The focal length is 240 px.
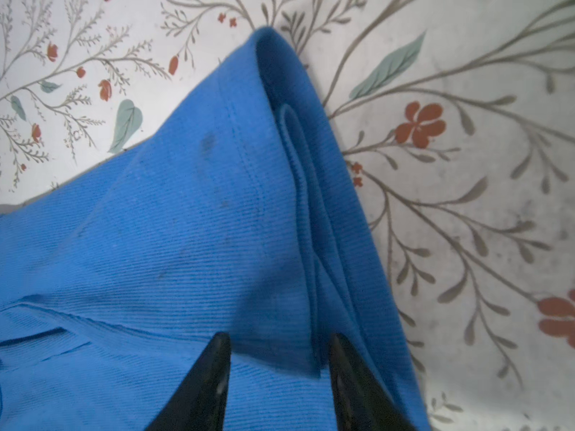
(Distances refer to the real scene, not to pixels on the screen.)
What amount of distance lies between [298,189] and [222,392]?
7.4 cm

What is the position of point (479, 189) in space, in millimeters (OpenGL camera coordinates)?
(65, 8, -84)

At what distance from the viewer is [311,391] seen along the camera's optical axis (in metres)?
0.11

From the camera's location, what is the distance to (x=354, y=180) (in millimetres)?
97

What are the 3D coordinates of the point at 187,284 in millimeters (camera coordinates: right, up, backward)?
(-48, -31, -114)

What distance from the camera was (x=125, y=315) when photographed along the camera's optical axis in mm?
125

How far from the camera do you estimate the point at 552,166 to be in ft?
0.25

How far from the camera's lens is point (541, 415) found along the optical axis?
8.6 cm

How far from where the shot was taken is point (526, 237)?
0.08 m

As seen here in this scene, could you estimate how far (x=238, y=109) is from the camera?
0.300 feet

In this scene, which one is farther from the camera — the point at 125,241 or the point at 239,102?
the point at 125,241

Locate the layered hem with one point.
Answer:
(302, 216)

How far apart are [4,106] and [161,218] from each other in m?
0.18

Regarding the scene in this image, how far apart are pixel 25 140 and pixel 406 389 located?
10.73 inches

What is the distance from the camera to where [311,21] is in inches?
3.73

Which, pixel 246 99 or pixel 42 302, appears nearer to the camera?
pixel 246 99

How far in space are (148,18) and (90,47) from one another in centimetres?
4.7

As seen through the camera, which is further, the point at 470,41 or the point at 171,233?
the point at 171,233
